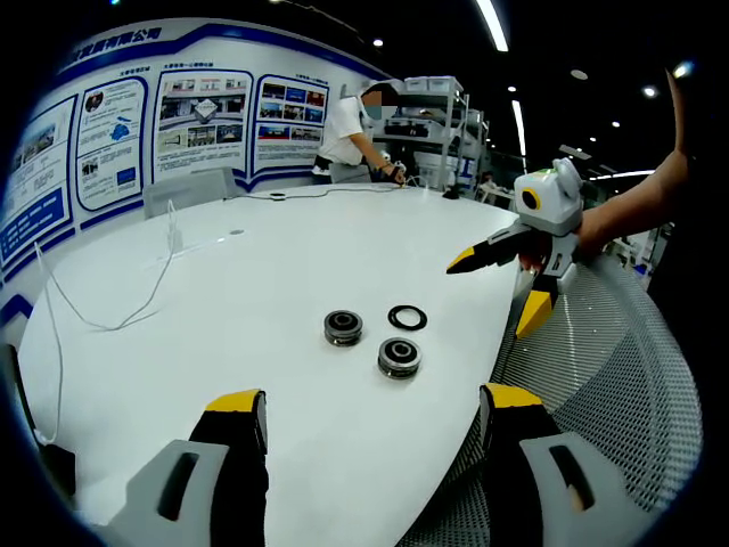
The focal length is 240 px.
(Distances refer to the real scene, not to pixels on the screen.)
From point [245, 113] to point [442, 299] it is 95 inches.
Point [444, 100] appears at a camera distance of 77 inches.
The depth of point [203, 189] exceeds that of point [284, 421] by 28 inches.
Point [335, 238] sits 21 inches from the camera.
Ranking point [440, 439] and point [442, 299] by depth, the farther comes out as point [442, 299].
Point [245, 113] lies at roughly 64 inches from the camera.
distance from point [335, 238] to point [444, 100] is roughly 96 inches
